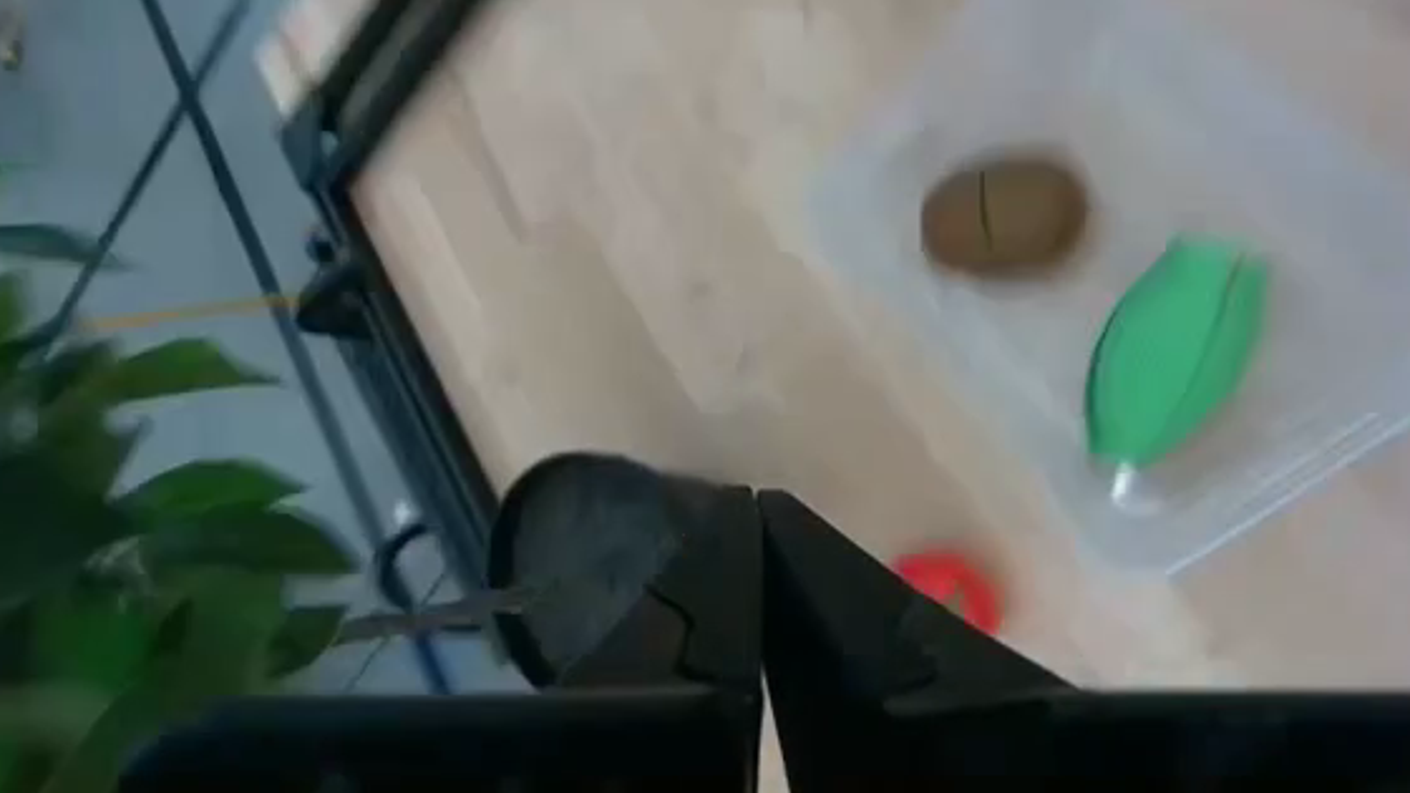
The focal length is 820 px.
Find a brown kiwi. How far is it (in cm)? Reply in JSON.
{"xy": [1003, 210], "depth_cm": 32.4}
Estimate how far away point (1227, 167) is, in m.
0.32
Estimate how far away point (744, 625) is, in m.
0.07
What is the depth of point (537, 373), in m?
0.52
